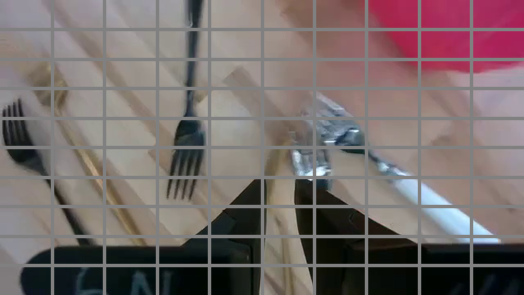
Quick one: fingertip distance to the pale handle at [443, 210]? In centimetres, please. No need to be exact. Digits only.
14
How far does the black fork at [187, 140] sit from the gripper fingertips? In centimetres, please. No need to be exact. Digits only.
12
